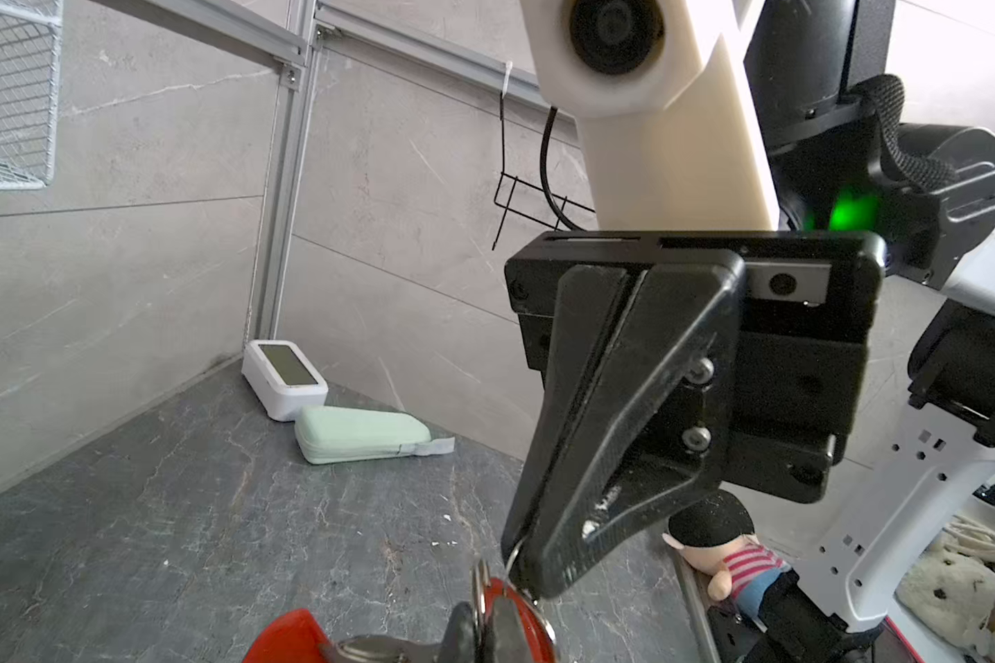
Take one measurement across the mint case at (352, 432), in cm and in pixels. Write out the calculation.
Physical size ~ 17.5 cm
Edges: (296, 436), (428, 427)
Size in pixels = sqrt((428 - 296)**2 + (436 - 427)**2) = 132 px
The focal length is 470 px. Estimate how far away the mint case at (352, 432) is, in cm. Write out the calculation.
Distance = focal length * physical size / size in pixels = 470 * 17.5 / 132 = 62.3 cm
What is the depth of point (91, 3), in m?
0.376
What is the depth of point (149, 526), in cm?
43.3
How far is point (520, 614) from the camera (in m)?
0.095
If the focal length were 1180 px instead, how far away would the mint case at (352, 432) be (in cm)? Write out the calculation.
Distance = focal length * physical size / size in pixels = 1180 * 17.5 / 132 = 156.4 cm
